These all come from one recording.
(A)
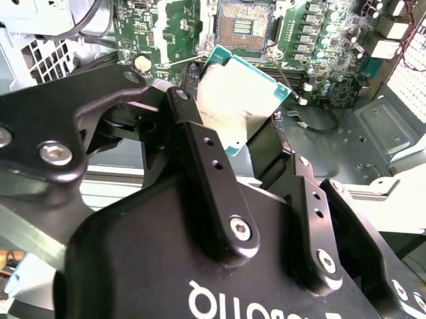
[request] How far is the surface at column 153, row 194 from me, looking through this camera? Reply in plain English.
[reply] I'd estimate 7.3 centimetres.
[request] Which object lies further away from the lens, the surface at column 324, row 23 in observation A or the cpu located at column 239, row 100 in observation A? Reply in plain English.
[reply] My answer is the surface at column 324, row 23 in observation A.
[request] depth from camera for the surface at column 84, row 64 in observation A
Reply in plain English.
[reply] About 33.6 centimetres.
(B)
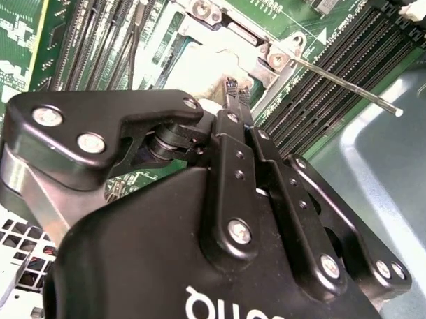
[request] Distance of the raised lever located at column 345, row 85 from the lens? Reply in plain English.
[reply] The raised lever located at column 345, row 85 sits about 10.9 centimetres away.
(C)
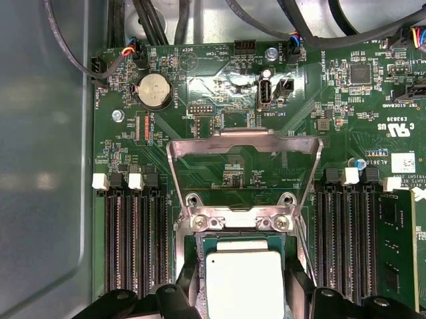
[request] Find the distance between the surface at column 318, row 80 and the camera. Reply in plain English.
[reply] The surface at column 318, row 80 sits about 15.6 centimetres away.
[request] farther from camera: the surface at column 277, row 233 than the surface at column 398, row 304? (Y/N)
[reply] Y
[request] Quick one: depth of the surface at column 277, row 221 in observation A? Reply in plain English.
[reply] Estimated at 8.7 centimetres.
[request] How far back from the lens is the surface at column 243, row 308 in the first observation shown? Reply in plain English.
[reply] Somewhere near 6.0 centimetres.
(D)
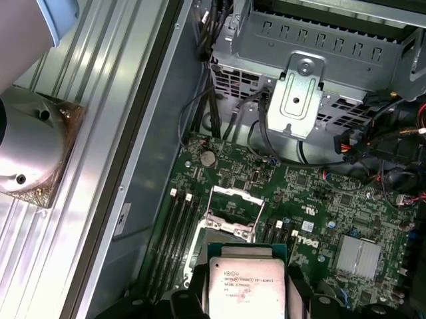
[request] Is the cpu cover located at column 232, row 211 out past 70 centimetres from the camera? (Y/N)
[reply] N
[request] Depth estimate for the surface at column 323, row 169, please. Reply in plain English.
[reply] Depth: 32.9 centimetres.
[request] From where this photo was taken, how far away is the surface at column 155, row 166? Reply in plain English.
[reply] Its depth is about 27.1 centimetres.
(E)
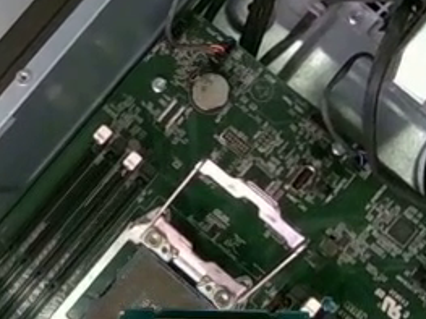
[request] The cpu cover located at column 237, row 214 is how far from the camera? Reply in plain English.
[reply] The depth is 34.4 centimetres.
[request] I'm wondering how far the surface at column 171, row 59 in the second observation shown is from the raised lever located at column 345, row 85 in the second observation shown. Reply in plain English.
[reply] Around 8.8 centimetres, point to point.
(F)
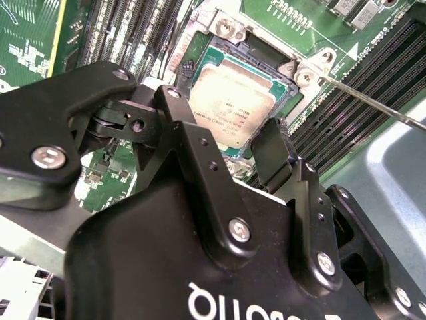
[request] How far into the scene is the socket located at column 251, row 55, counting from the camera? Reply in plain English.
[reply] 12.6 centimetres or so.
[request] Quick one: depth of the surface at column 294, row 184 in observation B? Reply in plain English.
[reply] 10.4 centimetres from the camera.
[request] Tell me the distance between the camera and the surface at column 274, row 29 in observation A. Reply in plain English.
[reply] Its depth is about 28.8 centimetres.
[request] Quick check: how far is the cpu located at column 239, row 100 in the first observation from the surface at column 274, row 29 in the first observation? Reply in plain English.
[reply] 19.1 centimetres
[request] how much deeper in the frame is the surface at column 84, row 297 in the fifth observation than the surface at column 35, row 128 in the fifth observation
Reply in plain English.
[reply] My estimate is 7.1 centimetres.
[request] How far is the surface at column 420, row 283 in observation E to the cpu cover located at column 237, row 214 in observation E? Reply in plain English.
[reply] Roughly 9.9 centimetres.
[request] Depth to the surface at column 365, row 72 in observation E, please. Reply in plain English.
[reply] I'd say 35.9 centimetres.
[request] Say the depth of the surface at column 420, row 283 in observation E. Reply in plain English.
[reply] Somewhere near 34.4 centimetres.
